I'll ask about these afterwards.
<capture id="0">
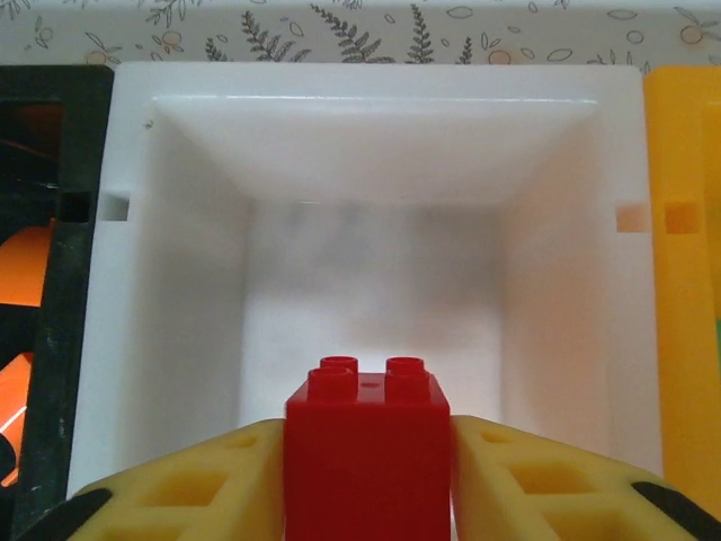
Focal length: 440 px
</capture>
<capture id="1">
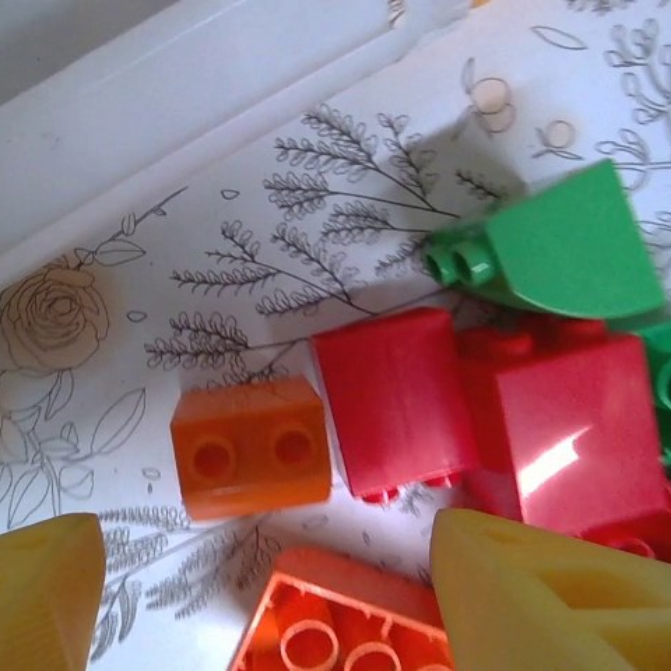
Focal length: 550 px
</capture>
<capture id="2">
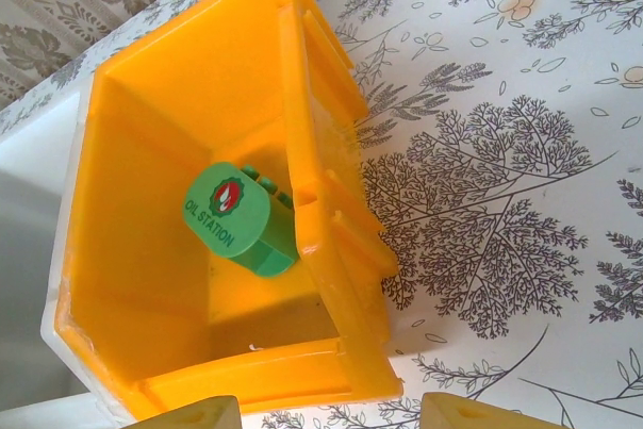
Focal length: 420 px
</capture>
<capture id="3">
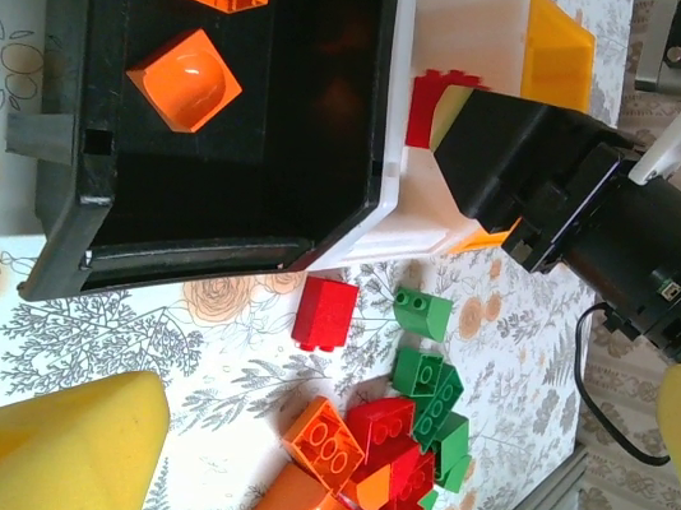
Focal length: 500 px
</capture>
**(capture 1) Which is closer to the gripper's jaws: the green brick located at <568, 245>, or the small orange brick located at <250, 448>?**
The small orange brick.

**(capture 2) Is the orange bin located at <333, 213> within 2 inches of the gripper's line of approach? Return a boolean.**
True

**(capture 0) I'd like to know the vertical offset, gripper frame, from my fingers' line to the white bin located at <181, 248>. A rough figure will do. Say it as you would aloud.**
One inch up.

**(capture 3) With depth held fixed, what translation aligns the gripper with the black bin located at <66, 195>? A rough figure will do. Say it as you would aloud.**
Four inches left, one inch up.

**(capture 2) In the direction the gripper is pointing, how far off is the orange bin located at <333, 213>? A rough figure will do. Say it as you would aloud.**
Two inches.

